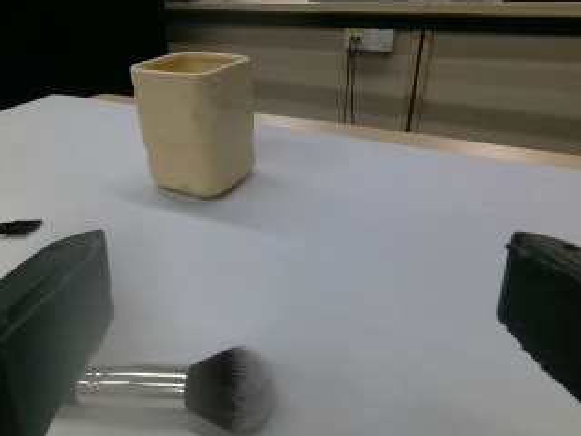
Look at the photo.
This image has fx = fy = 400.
The real-world width of the beige cup at (192,83) is close to 95 millimetres.
Measured from the camera, the farther of the beige cup at (192,83) and the fat brush at (223,387) is the beige cup.
A string stretched from the fat brush at (223,387) to the beige cup at (192,83) would measure 215 millimetres.
From the lens, the silver ferrule at (113,381) is about 184 millimetres away.
